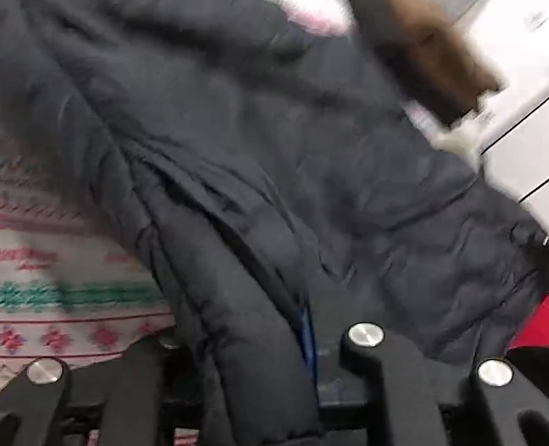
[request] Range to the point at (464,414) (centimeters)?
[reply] 7.6
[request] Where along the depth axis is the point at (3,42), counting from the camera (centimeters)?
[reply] 14.4
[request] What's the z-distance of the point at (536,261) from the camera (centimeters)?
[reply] 44.5
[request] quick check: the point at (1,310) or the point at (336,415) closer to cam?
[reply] point at (336,415)
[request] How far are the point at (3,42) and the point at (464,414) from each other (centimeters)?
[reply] 20.5
